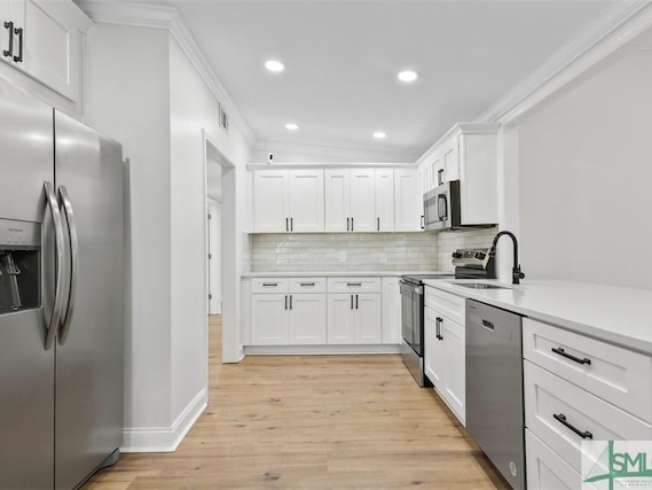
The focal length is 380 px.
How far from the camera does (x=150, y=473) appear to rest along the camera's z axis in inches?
81.9

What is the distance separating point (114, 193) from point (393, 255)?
371 cm

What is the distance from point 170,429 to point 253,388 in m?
1.15

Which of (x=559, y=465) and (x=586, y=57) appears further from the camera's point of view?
(x=586, y=57)

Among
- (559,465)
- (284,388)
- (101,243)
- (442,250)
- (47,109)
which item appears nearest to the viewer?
(559,465)

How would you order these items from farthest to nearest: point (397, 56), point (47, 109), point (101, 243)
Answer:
1. point (397, 56)
2. point (101, 243)
3. point (47, 109)

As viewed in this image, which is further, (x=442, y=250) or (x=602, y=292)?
(x=442, y=250)

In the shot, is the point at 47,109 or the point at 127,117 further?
the point at 127,117

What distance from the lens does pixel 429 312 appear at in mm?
3226

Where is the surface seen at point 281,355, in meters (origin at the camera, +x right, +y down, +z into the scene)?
(-0.52, 1.29, 4.52)

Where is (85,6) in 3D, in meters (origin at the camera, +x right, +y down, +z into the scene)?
(-1.39, -1.38, 2.24)

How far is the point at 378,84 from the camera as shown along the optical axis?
3235 mm

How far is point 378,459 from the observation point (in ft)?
7.18

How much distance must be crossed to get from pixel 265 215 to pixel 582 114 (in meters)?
3.44

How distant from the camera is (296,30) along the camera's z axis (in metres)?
2.49

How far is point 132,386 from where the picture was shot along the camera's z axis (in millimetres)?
2297

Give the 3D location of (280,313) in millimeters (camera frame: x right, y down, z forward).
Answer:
(-532, 802, 4486)

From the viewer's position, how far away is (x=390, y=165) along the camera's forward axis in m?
4.87

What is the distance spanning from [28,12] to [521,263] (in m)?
3.51

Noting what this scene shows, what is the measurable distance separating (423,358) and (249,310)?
6.81 ft

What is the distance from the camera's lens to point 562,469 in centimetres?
136

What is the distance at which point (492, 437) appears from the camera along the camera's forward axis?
193 cm

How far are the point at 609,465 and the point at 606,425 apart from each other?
11 cm
